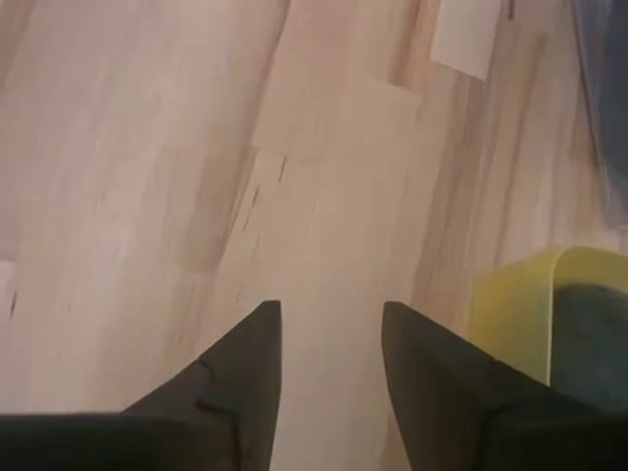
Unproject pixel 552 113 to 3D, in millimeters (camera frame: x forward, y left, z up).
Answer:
(313, -160, 82)

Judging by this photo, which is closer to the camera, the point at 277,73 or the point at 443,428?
the point at 443,428

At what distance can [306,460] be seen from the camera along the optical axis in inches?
9.30

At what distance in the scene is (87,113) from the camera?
22.8cm

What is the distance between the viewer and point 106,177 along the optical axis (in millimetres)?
226

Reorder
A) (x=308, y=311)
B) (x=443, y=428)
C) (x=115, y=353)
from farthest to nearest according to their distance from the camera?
(x=308, y=311), (x=115, y=353), (x=443, y=428)

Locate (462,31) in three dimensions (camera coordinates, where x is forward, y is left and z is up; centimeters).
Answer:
(30.2, -9.6, 13.2)

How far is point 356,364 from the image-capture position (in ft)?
0.821

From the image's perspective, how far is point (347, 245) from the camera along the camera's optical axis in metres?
0.258

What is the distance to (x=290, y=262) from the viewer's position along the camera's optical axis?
0.248 meters

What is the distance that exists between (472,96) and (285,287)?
17.3 cm

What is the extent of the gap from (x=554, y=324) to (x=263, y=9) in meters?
0.243

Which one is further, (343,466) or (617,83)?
(617,83)

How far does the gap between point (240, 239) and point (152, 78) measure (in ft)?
0.322

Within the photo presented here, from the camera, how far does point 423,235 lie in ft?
0.895

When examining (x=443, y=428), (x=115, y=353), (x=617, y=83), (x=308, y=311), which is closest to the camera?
(x=443, y=428)

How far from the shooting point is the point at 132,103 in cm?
23.6

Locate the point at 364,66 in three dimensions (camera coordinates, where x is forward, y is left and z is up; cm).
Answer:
(27.7, -3.0, 10.1)

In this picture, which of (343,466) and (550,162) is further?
(550,162)

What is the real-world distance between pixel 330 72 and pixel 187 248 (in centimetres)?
13.2

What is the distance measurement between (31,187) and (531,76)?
31.0cm

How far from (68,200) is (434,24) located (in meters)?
0.243

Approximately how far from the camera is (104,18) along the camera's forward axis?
0.238 metres
